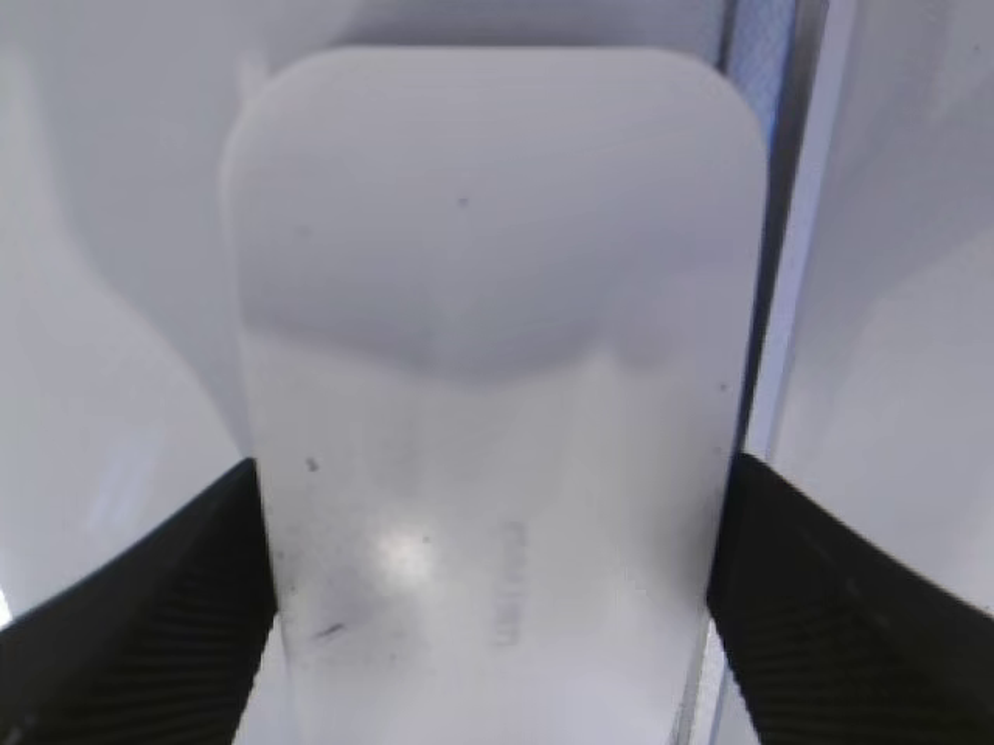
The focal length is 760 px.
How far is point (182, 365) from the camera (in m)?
0.13
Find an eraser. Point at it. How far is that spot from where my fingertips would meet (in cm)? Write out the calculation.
Where the fingertips would meet: pixel (493, 503), depth: about 12.1 cm
Eraser: pixel (490, 311), depth: about 9.4 cm
Forward = object depth - fingertip depth = 9.4 - 12.1 = -2.7 cm
Right of the fingertips: about 0.0 cm
Down from the fingertips: about -2.9 cm
Straight-line distance = sqrt(forward^2 + right^2 + down^2) = sqrt((-2.7)^2 + 0.0^2 + (-2.9)^2) = 4.0 cm
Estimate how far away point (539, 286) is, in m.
0.09
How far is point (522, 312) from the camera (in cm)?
9.4
